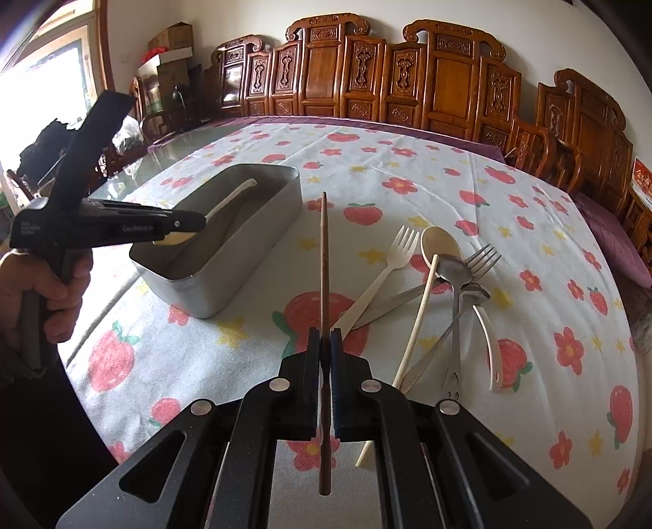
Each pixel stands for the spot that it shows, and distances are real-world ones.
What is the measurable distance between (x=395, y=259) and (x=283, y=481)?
0.225m

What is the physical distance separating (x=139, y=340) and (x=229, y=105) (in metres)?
1.839

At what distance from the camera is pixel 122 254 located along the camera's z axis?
288mm

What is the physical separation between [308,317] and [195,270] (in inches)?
5.64

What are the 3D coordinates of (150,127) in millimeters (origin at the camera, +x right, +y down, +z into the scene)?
(-1204, -1018, 1202)

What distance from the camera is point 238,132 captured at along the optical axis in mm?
676

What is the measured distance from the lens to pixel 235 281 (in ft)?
0.732

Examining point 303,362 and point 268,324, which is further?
point 268,324

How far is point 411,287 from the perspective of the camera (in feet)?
0.751

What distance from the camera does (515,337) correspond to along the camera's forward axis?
18.0 cm

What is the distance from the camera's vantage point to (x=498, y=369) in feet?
0.501

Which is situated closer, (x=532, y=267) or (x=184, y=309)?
(x=184, y=309)

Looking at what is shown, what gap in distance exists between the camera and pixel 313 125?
2.147 ft

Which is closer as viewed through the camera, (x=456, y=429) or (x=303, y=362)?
(x=456, y=429)

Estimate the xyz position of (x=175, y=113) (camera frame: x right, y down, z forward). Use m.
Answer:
(-1.092, -1.175, 1.306)

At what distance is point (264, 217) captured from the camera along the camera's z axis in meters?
0.240

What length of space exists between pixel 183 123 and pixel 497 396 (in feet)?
6.921

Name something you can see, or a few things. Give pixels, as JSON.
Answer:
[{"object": "dark chopstick", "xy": [324, 261]}]
